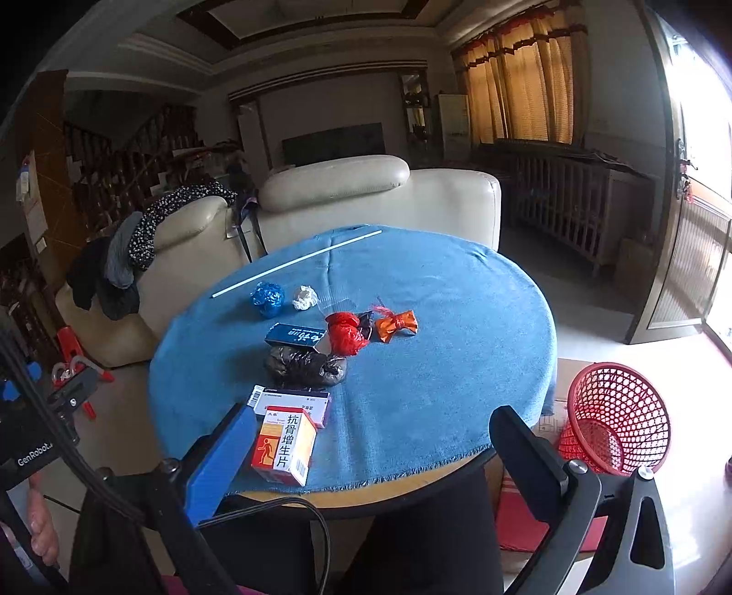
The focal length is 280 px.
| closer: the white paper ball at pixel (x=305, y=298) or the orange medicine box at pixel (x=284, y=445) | The orange medicine box. |
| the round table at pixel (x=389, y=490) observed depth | 26.1 cm. |
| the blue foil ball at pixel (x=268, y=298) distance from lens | 53.6 cm. |
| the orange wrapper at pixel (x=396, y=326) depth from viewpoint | 45.9 cm. |
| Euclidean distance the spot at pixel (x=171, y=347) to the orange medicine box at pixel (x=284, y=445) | 45.2 cm. |
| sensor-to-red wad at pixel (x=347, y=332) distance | 41.6 cm. |
